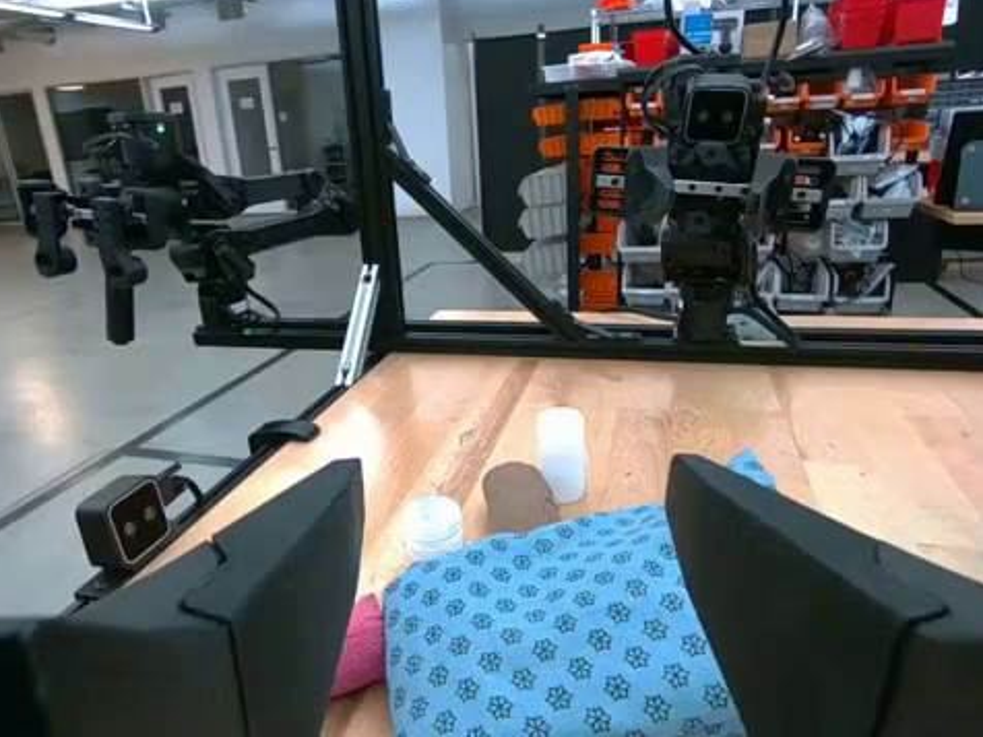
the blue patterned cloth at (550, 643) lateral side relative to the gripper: right
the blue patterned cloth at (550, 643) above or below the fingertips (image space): below
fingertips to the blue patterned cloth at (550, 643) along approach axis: 4.7 inches
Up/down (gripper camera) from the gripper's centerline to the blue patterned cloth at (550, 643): down
